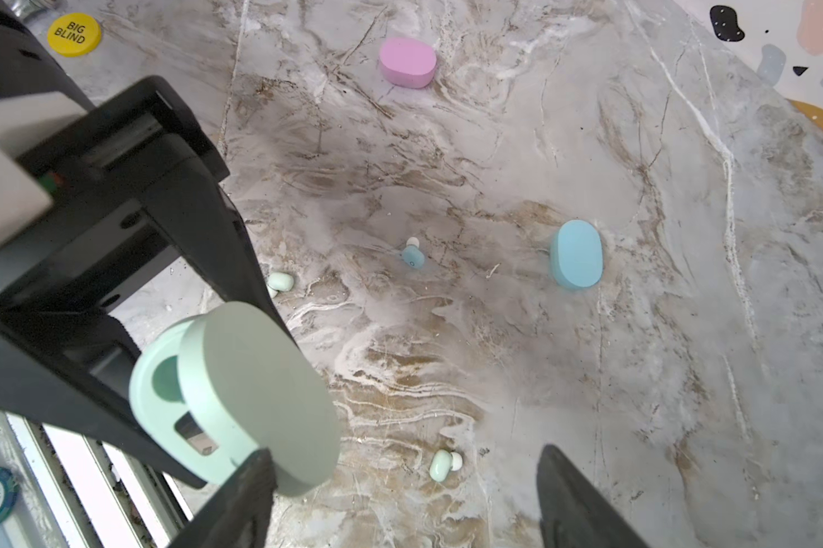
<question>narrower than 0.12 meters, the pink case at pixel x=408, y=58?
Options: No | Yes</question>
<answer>Yes</answer>
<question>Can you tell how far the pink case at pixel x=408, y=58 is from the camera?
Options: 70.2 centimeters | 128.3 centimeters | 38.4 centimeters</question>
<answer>38.4 centimeters</answer>
